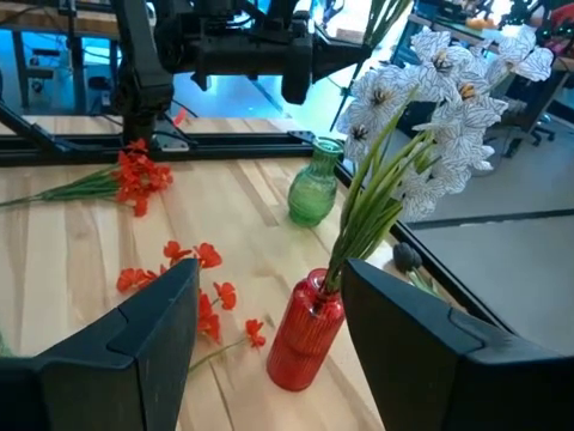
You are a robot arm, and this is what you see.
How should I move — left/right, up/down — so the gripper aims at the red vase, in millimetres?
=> Right: 49 millimeters and down: 147 millimeters
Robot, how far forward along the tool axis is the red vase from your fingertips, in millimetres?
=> 183 millimeters
